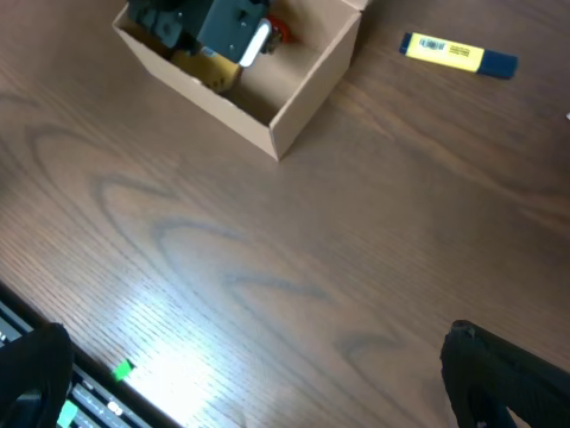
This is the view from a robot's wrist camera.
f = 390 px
The point at (449, 372) is at a depth of 0.10 m.
In camera coordinates, the point at (156, 85) has a depth of 0.45 m.
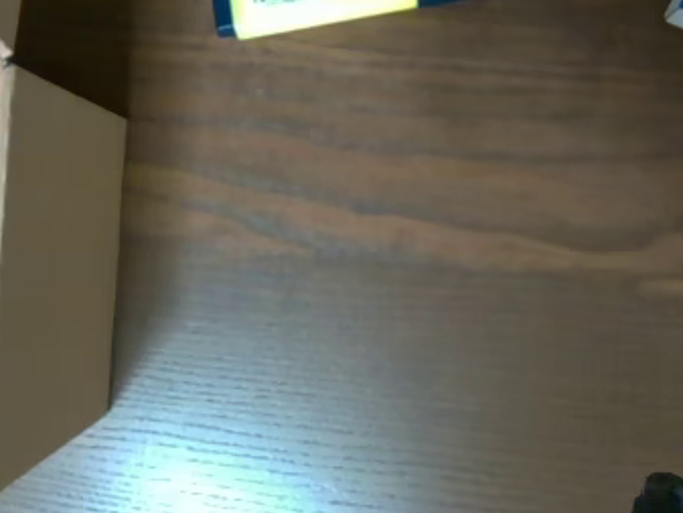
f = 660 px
The point at (536, 98) is at a depth of 0.28 m.
In camera coordinates, the point at (122, 13) has a depth of 0.29 m.
